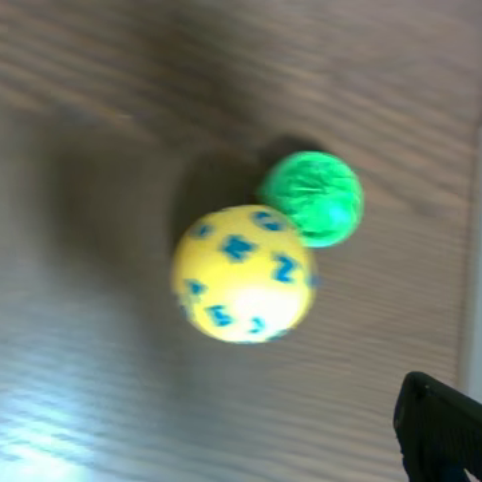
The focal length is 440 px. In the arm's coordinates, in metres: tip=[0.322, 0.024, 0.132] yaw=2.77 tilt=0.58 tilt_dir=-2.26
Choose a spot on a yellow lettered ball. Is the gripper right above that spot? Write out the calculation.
Yellow lettered ball: pixel (247, 280)
Going straight down, the gripper lands at: (128, 329)
Gap right in the picture ≈ 0.044 m
Gap up in the picture ≈ 0.026 m
Picture right, in the arm's axes = (cos(yaw), sin(yaw)) = (cos(2.77), sin(2.77)) = (-0.932, 0.363)
Picture up, in the arm's axes = (-sin(yaw), cos(yaw)) = (-0.363, -0.932)
Move = gap right * picture right + gap up * picture up = 0.044 * (-0.932, 0.363) + 0.026 * (-0.363, -0.932) = (-0.050, -0.008) m
New position = tip + move = (0.322, 0.024) + (-0.050, -0.008) = (0.272, 0.016) m
Distance to move = sqrt((-0.050)^2 + (-0.008)^2) = 0.051 m
Lined up (within 0.02 m)? 0.051 >= 0.02, so no
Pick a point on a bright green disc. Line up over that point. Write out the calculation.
Bright green disc: pixel (311, 186)
Going straight down, the gripper lands at: (128, 329)
Gap right in the picture ≈ 0.091 m
Gap up in the picture ≈ 0.075 m
Picture right, in the arm's axes = (cos(yaw), sin(yaw)) = (cos(2.77), sin(2.77)) = (-0.932, 0.363)
Picture up, in the arm's axes = (-sin(yaw), cos(yaw)) = (-0.363, -0.932)
Move = gap right * picture right + gap up * picture up = 0.091 * (-0.932, 0.363) + 0.075 * (-0.363, -0.932) = (-0.112, -0.037) m
New position = tip + move = (0.322, 0.024) + (-0.112, -0.037) = (0.210, -0.013) m
Distance to move = sqrt((-0.112)^2 + (-0.037)^2) = 0.118 m
Lined up before the move (within 0.02 m)? 0.118 >= 0.02, so no
